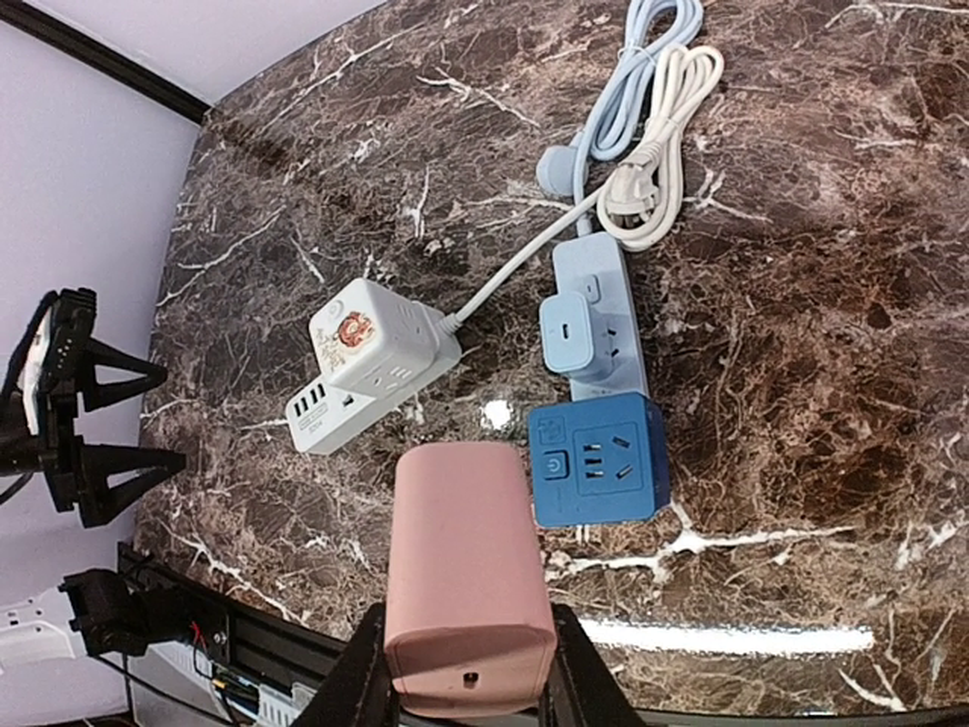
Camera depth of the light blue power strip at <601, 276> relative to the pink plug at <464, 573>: farther.
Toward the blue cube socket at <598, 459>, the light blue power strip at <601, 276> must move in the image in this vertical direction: down.
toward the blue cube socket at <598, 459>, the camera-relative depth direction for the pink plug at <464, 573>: farther
